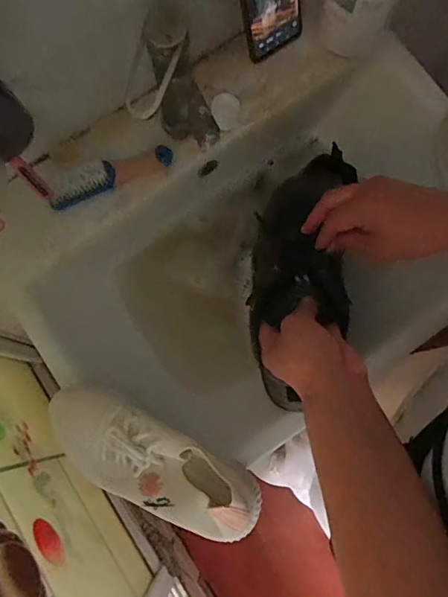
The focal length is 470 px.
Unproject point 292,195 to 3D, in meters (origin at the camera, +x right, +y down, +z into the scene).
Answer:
(0.078, -0.116, 0.529)

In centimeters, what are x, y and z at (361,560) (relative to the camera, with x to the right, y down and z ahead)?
(8.3, 15.8, 28.3)

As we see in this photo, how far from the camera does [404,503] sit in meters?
0.31

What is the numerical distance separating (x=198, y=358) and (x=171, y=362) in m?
0.04

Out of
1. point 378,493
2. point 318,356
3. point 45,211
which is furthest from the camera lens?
point 45,211

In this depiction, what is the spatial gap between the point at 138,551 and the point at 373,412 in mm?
827

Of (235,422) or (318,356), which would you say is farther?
(235,422)

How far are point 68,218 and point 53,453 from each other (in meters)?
0.48

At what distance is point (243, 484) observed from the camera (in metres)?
0.50

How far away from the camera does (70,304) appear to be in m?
0.66

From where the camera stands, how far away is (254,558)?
1290 mm

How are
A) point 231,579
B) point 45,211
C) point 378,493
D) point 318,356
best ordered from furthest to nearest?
point 231,579 > point 45,211 > point 318,356 > point 378,493

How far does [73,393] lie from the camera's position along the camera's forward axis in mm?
526

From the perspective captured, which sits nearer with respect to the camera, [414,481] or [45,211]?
[414,481]

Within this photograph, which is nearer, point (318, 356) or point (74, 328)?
point (318, 356)

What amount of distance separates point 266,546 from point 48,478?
0.75 m

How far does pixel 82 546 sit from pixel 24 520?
0.505 ft

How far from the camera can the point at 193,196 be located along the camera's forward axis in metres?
0.70

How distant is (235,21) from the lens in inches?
23.57

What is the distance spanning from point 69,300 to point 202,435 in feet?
0.87

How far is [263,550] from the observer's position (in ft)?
4.26

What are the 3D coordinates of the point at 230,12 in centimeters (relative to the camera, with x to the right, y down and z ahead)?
(0.8, -35.7, 58.5)

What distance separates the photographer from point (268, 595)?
128.0 centimetres
